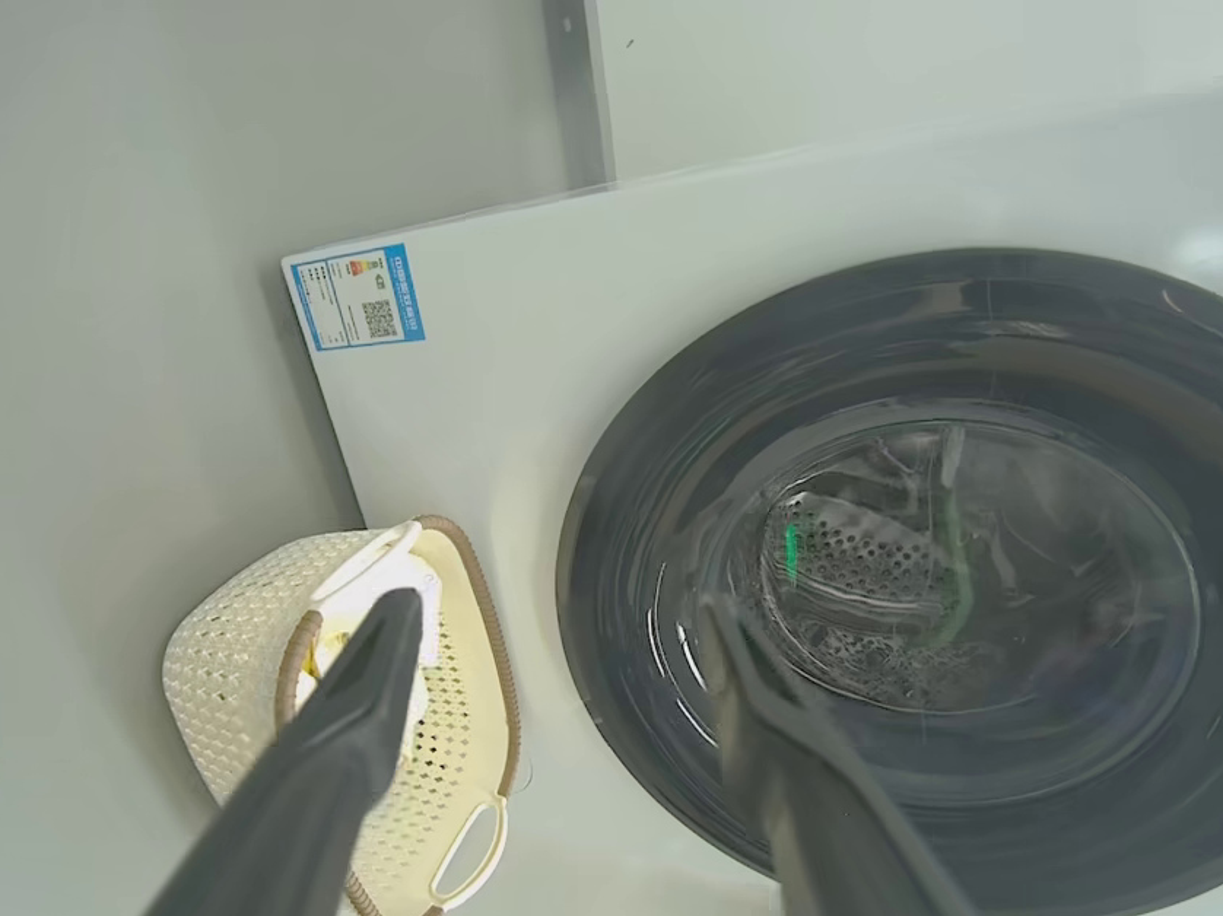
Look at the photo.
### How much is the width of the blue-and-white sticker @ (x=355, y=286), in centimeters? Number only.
6.4

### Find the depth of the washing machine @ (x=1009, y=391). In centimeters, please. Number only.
38.8

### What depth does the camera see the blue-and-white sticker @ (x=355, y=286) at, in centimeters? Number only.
51.6

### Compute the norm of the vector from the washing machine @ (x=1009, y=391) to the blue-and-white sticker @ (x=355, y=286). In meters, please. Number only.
0.422

